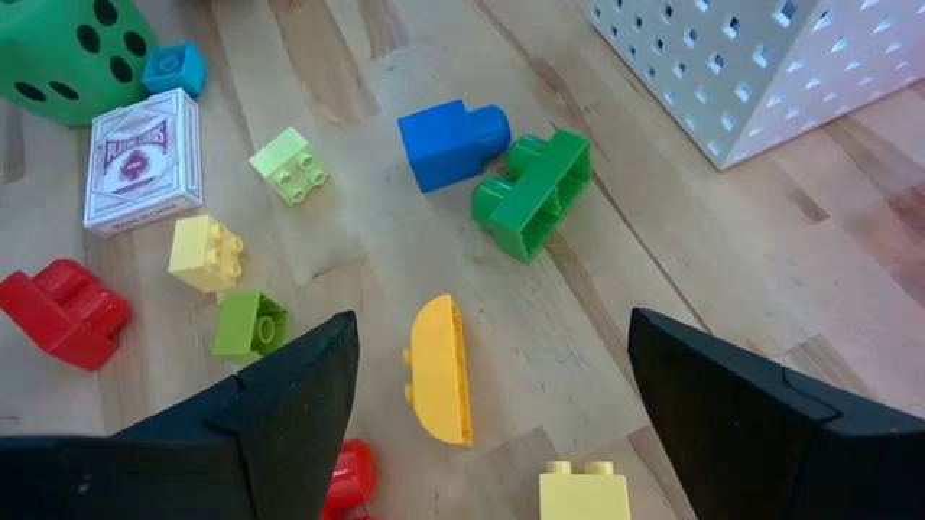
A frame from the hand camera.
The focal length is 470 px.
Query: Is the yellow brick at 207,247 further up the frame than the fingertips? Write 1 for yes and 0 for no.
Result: 1
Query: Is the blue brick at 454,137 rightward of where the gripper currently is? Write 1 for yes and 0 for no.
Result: 0
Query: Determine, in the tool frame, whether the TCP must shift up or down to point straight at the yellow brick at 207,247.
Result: down
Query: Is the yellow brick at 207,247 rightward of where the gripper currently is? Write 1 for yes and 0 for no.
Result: 0
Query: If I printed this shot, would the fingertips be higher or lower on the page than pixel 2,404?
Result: higher
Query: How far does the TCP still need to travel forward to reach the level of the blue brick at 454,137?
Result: 6.4 in
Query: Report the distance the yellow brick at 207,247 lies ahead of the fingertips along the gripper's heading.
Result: 5.4 in
